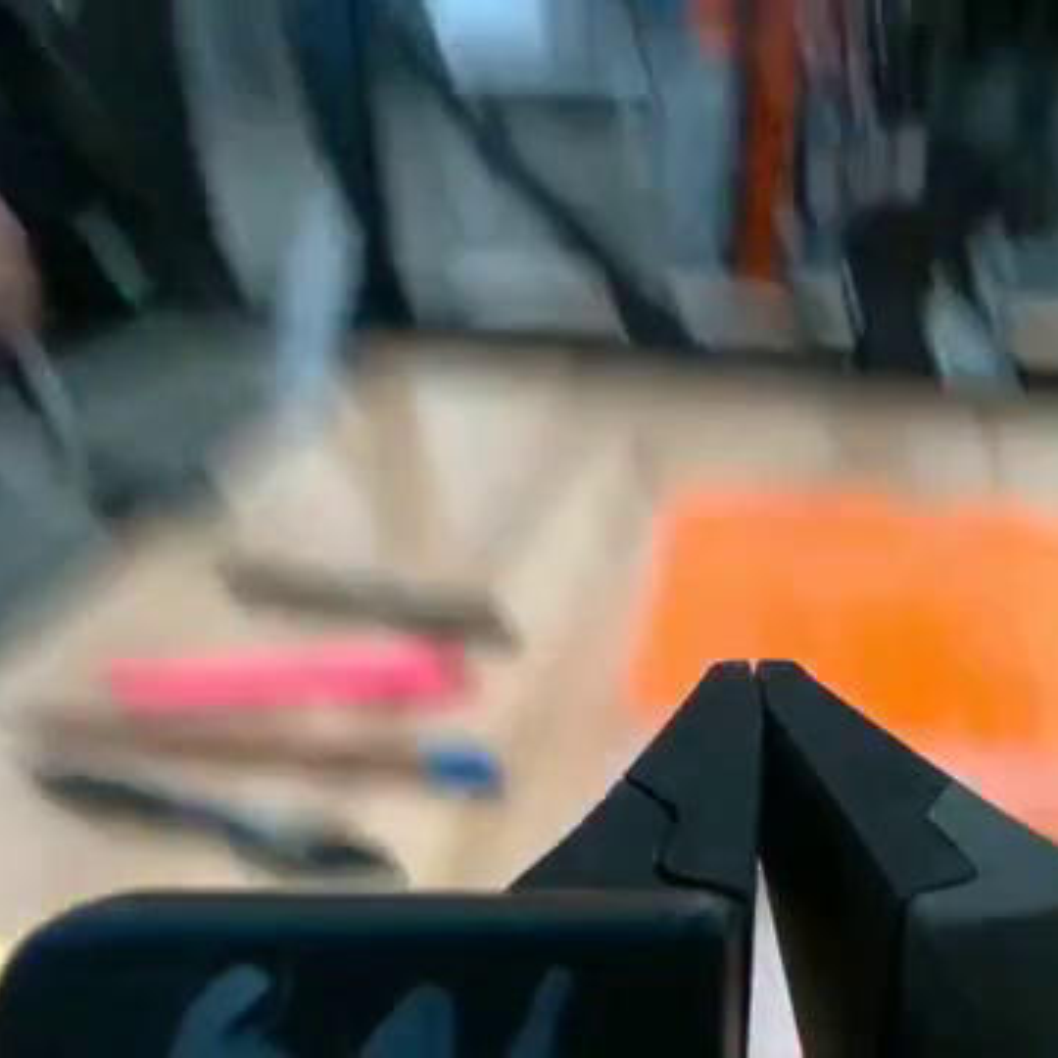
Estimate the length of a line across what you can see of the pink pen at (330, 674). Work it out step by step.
Actual span: about 13.8 cm
Endpoints: (107, 678), (462, 673)
Span in the image = sqrt((462 - 107)^2 + (678 - 673)^2) = 355 px
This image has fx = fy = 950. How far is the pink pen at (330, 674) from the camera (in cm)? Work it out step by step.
Depth = focal length * actual span / span in the image = 950 * 13.8 / 355 = 36.9 cm
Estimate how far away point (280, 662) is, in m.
0.38
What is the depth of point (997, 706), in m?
0.35
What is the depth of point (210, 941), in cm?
3.5
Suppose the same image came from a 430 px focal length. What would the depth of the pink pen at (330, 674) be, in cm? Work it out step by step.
Depth = focal length * actual span / span in the image = 430 * 13.8 / 355 = 16.7 cm
